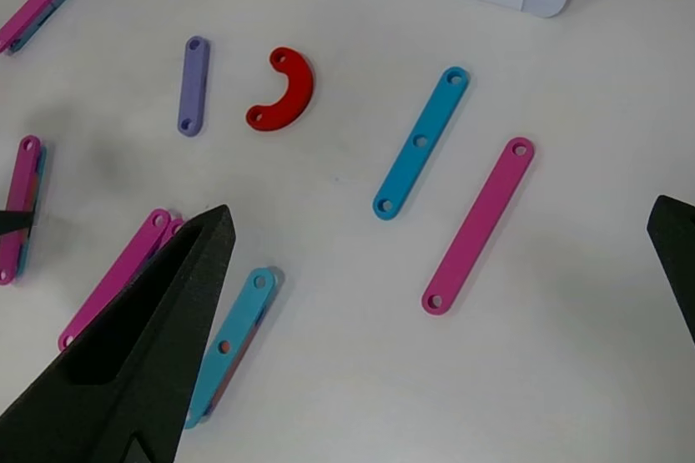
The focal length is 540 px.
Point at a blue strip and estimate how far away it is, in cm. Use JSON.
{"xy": [431, 123], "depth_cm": 37.5}
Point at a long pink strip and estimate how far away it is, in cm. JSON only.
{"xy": [19, 197], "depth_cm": 45.5}
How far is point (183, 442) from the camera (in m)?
0.372
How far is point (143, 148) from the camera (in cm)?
44.5
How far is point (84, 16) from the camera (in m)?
0.501
